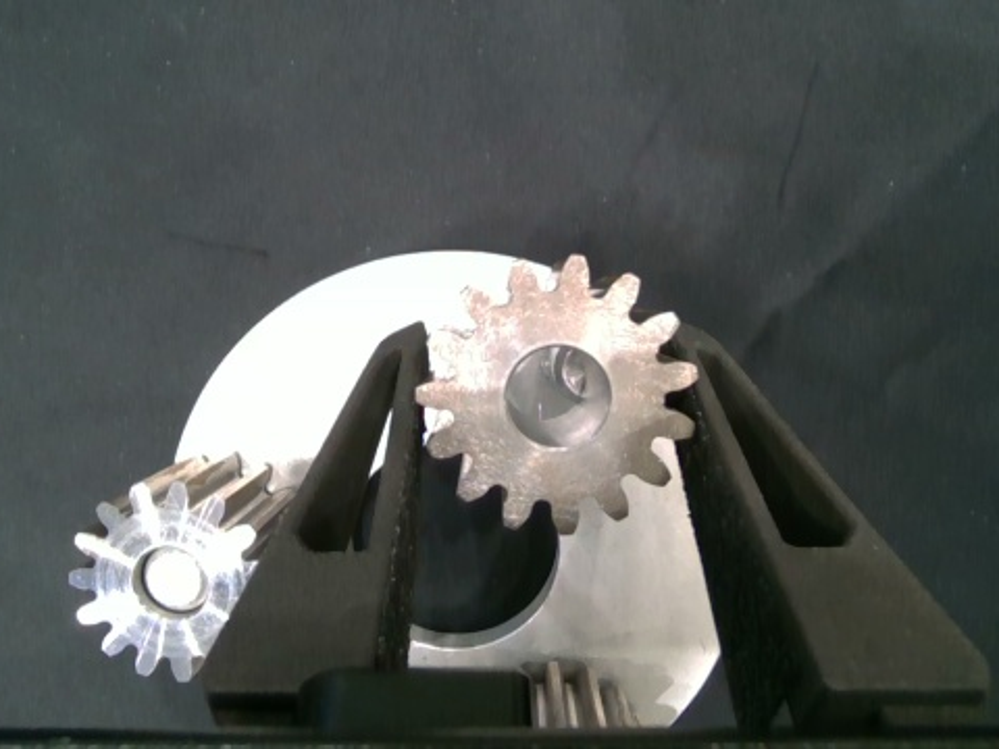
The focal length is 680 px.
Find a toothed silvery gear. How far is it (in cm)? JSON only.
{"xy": [598, 381], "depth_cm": 10.0}
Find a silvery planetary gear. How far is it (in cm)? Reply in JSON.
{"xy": [167, 579], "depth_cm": 13.8}
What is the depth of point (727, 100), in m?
0.152
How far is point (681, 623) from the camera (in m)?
0.154
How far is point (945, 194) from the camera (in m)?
0.152
